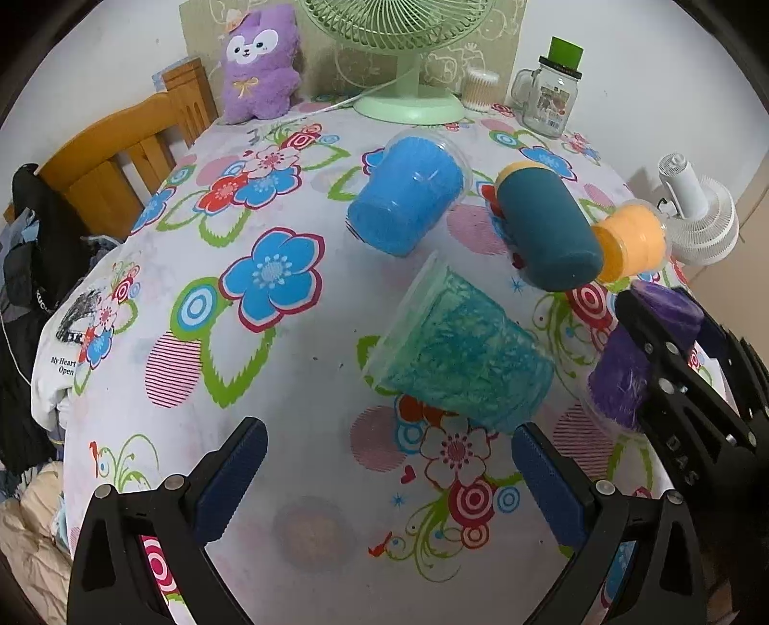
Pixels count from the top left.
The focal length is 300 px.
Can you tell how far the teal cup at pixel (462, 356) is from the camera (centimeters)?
11.8 cm
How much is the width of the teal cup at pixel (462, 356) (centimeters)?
5.6 cm
